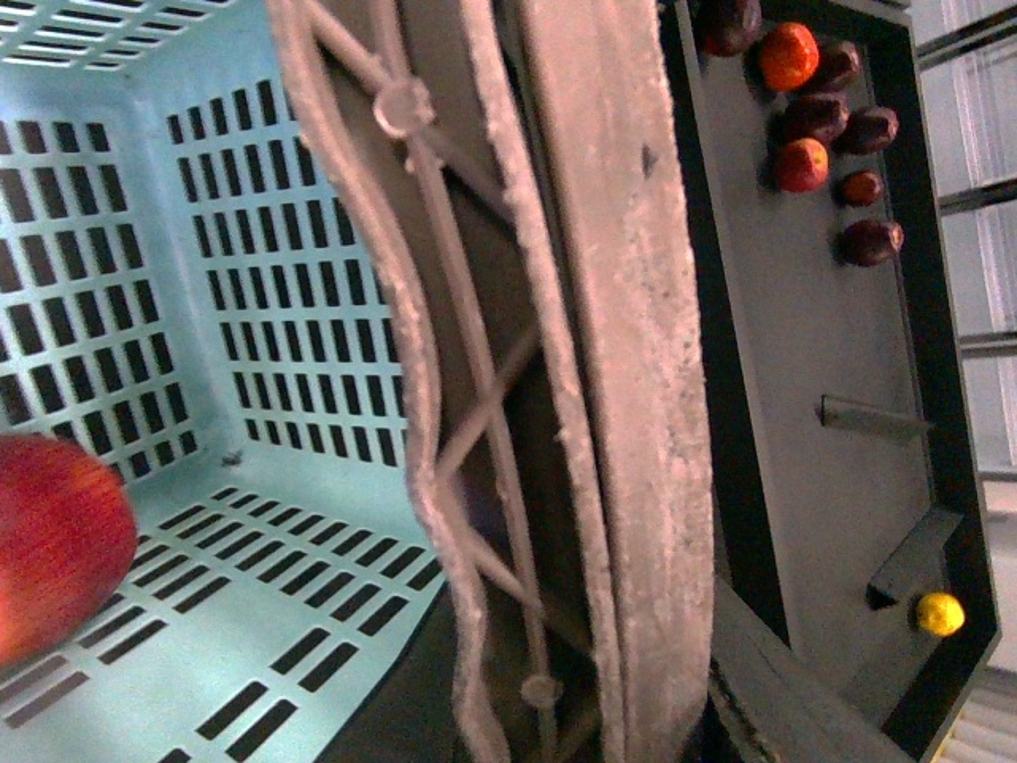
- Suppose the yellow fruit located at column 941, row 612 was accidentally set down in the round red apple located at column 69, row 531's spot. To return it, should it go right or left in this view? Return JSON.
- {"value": "right"}
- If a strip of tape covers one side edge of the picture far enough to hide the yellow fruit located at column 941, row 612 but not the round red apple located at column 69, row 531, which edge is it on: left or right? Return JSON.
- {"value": "right"}
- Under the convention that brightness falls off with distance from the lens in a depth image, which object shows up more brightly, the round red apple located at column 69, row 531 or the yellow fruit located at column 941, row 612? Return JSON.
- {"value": "the round red apple"}
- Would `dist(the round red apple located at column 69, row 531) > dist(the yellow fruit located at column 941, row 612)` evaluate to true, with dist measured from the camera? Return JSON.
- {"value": "no"}
